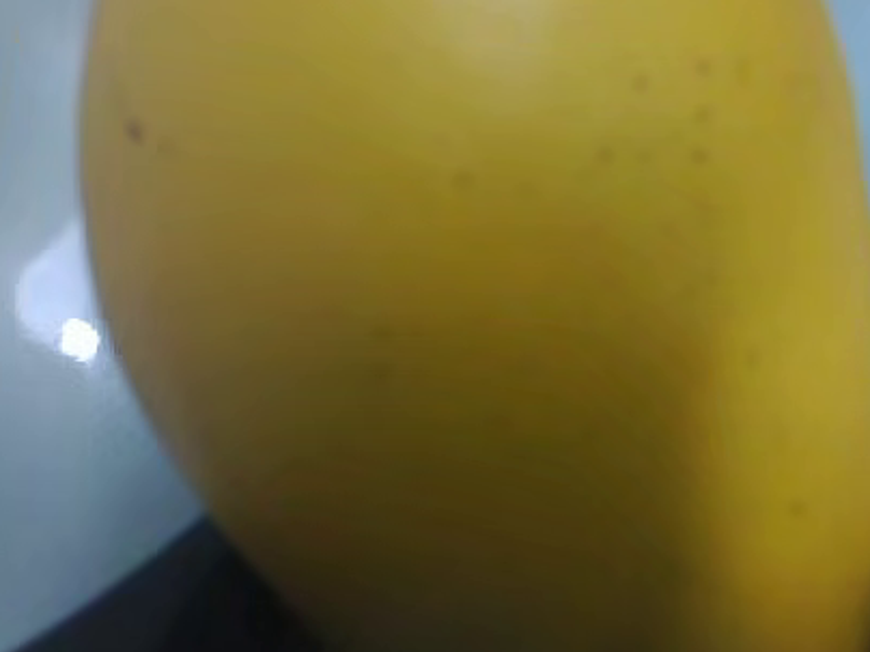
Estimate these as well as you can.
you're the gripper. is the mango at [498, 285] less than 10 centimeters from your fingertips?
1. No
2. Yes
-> 2
